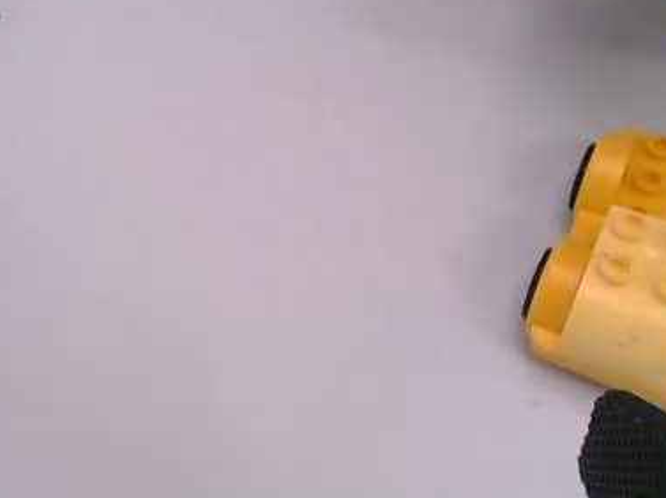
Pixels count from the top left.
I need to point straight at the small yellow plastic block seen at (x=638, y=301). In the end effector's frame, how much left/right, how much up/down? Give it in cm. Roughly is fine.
right: 11 cm, then down: 5 cm

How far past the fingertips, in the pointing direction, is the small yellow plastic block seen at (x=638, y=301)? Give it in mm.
about 95 mm

